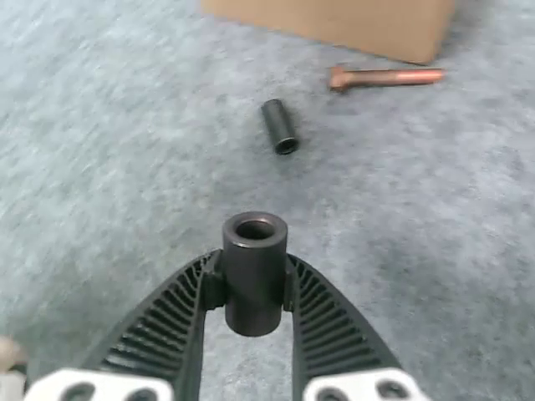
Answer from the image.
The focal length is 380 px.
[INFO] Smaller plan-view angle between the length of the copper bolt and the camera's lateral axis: 4°
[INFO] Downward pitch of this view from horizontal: 67°
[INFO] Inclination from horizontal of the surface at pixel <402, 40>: 89°
